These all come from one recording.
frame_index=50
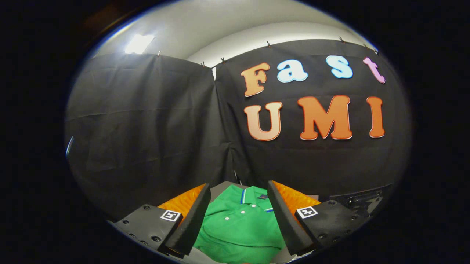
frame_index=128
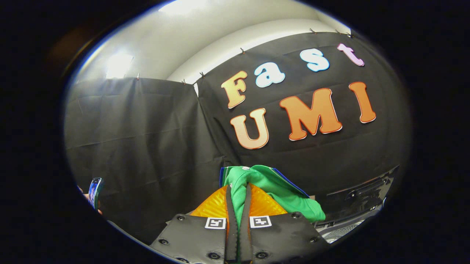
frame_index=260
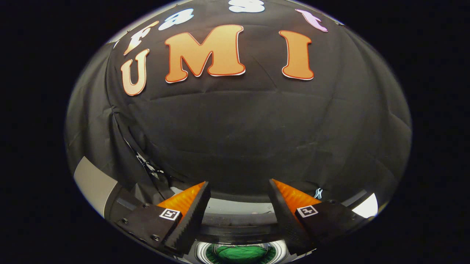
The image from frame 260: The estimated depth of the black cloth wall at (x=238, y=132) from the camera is 57 cm.
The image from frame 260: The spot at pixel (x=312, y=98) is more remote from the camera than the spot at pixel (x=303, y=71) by 6 cm.
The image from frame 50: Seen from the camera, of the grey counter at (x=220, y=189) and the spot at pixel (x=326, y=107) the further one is the spot at pixel (x=326, y=107).
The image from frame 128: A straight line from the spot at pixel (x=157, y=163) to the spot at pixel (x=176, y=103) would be 60 cm long.
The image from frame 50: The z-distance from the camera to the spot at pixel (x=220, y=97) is 109 cm.
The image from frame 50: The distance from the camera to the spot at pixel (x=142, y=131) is 51 cm.
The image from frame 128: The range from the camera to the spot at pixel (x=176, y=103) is 90 cm.
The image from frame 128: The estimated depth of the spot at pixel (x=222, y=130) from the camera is 111 cm.
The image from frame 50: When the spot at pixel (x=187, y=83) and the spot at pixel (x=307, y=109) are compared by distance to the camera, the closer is the spot at pixel (x=307, y=109).
